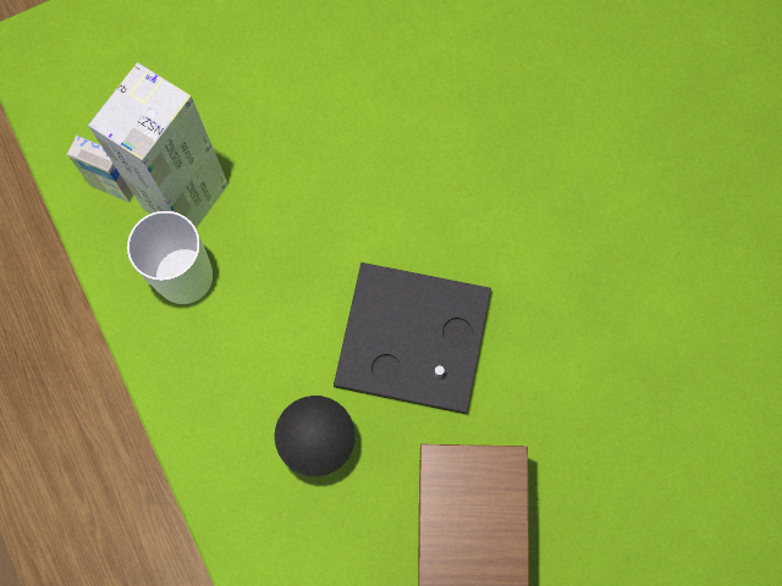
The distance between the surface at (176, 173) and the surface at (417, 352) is 8 inches.
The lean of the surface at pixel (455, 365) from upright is 90 degrees.
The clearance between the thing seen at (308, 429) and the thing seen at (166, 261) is 4 inches.
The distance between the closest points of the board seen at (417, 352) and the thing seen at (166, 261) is 4 inches.
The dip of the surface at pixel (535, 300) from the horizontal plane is 0 degrees.
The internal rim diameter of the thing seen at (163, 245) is 2 inches.
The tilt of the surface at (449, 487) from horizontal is 0 degrees.
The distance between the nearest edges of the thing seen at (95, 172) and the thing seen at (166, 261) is 2 inches.
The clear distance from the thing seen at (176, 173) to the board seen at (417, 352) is 5 inches.
